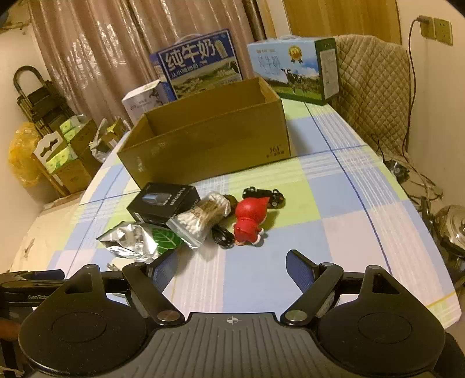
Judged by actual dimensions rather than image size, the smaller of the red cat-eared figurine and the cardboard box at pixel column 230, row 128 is the red cat-eared figurine.
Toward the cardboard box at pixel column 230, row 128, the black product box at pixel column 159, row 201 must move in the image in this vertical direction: up.
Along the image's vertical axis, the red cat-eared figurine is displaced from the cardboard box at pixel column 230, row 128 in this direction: down.
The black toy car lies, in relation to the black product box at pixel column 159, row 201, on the right side of it in the image.
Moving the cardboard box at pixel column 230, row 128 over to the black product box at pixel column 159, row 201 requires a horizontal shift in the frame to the left.
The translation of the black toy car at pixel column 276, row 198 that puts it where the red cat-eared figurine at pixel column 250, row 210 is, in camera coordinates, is 0.044 meters to the left, 0.017 meters down and 0.032 meters back.
